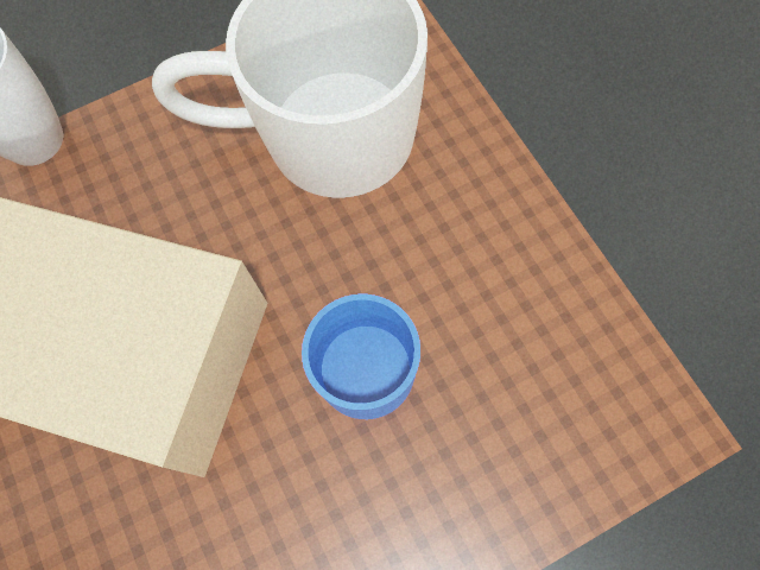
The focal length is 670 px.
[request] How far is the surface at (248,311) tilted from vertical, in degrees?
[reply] 0 degrees
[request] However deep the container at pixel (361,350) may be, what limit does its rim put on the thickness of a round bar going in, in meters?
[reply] 0.043 m
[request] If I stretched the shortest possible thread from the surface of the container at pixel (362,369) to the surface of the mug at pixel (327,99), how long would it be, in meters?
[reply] 0.062 m
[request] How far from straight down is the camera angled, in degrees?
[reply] 20 degrees
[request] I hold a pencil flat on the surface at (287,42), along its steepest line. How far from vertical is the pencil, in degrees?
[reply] 4 degrees
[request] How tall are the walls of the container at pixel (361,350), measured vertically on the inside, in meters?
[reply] 0.033 m
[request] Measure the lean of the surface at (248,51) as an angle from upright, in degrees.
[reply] 2 degrees
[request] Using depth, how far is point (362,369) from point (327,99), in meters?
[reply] 0.147 m
